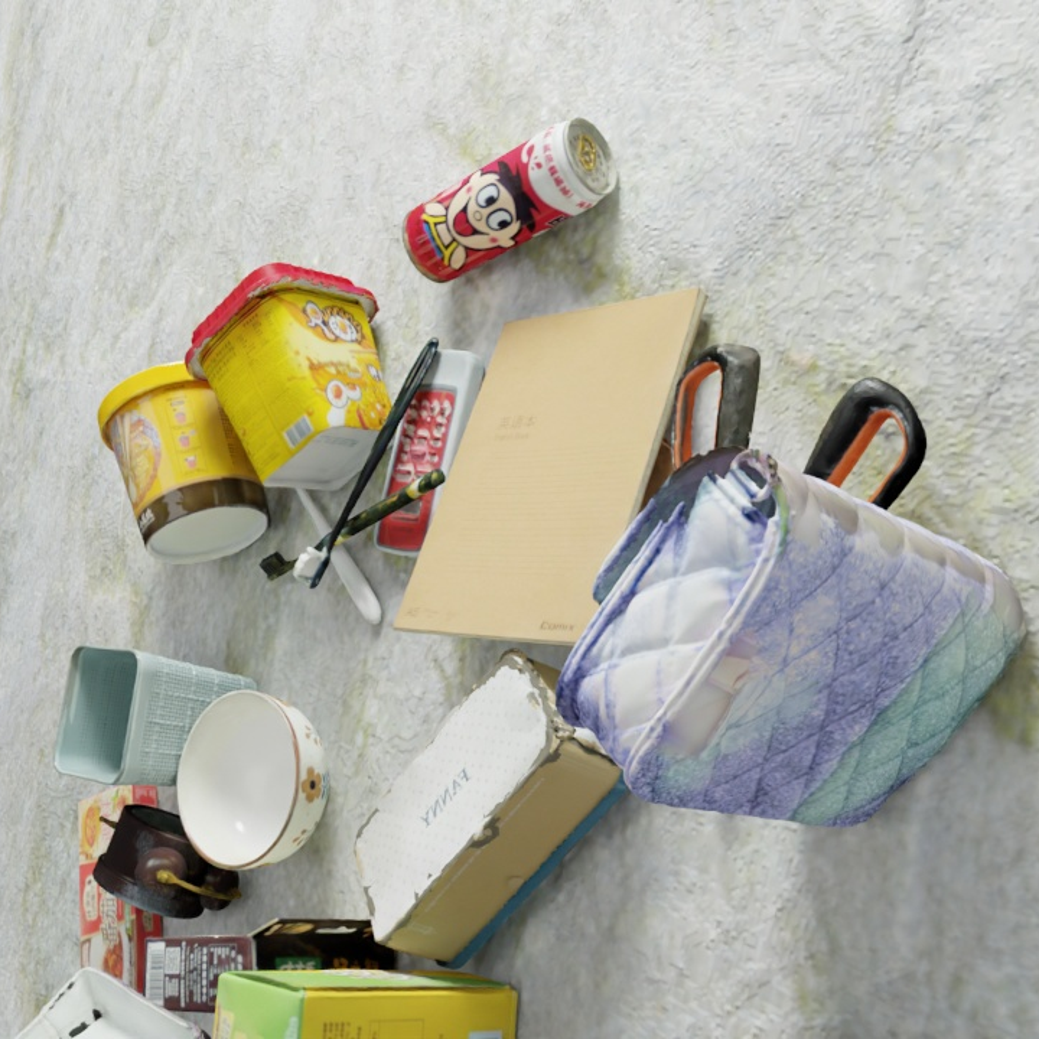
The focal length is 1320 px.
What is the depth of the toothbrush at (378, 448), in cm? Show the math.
Edges: (438, 342), (299, 578)
Actual size across the line of sight ≈ 17.7 cm
Size in pixels = sqrt((438 - 299)^2 + (578 - 342)^2) = 274 px
Distance from the camera = focal length * actual size / size in pixels = 1320 * 17.7 / 274 = 85.3 cm
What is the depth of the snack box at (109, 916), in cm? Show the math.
Edges: (128, 785), (134, 990)
Actual size across the line of sight ≈ 15.4 cm
Size in pixels = sqrt((134 - 128)^2 + (990 - 785)^2) = 205 px
Distance from the camera = focal length * actual size / size in pixels = 1320 * 15.4 / 205 = 99.2 cm
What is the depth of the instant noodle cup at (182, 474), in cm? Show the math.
Edges: (145, 369), (221, 558)
Actual size across the line of sight ≈ 15.0 cm
Size in pixels = sqrt((221 - 145)^2 + (558 - 369)^2) = 204 px
Distance from the camera = focal length * actual size / size in pixels = 1320 * 15.0 / 204 = 97.1 cm
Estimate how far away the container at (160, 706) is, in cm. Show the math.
Edges: (74, 650), (254, 688)
Actual size across the line of sight ≈ 12.9 cm
Size in pixels = sqrt((254 - 74)^2 + (688 - 650)^2) = 184 px
Distance from the camera = focal length * actual size / size in pixels = 1320 * 12.9 / 184 = 92.5 cm
